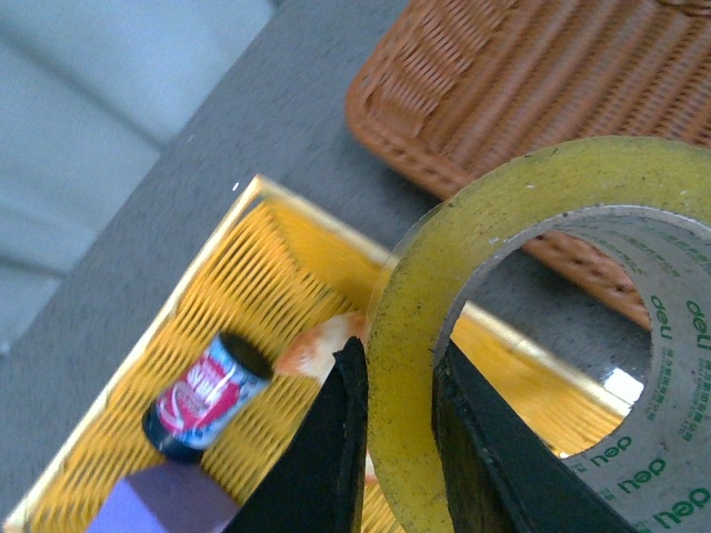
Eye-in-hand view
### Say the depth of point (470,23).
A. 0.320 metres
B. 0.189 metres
A.

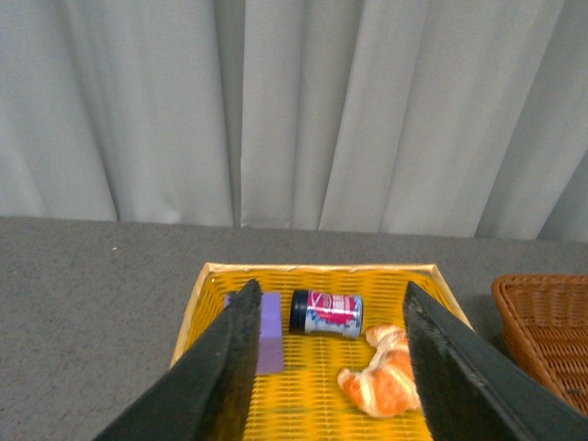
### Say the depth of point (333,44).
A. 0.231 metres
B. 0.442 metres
B.

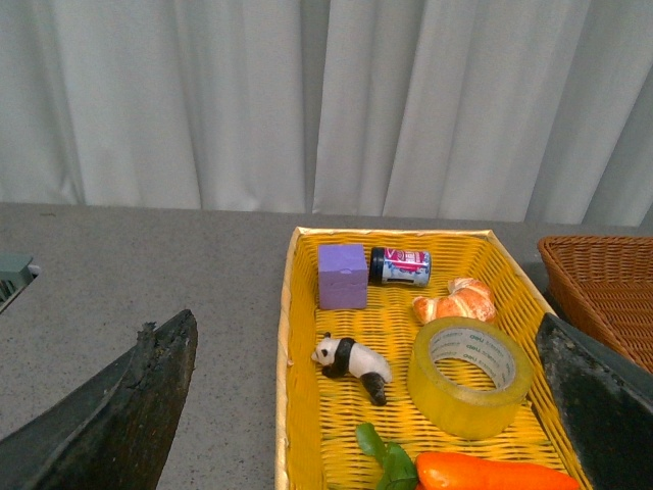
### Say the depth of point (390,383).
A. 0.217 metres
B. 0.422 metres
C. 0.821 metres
B.

